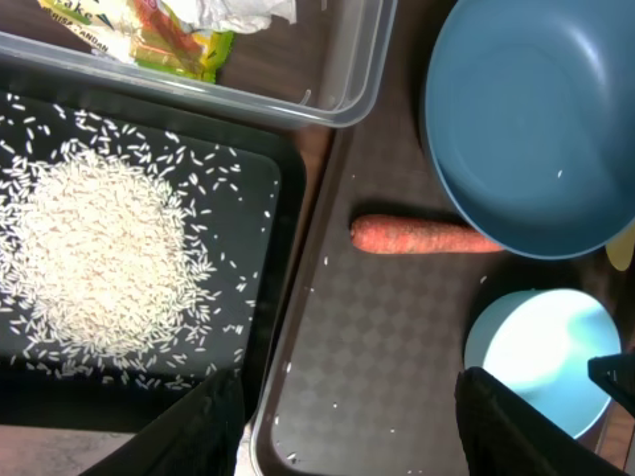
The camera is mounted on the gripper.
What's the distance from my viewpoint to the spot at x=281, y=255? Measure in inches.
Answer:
11.6 in.
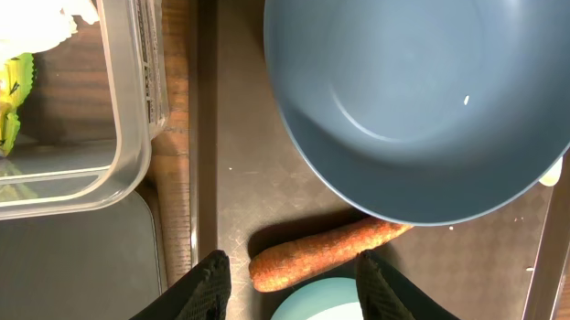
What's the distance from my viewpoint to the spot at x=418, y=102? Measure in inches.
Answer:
8.0 in.
